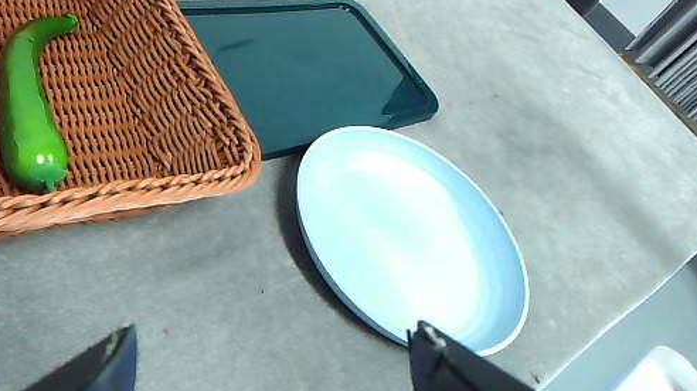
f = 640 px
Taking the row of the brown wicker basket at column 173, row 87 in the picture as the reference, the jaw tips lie below it.
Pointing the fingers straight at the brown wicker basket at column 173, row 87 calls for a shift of 0.066m to the left and 0.004m up.
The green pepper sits 0.349m from the camera.
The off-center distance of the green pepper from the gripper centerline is 0.133m to the left.
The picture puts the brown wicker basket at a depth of 0.413m.
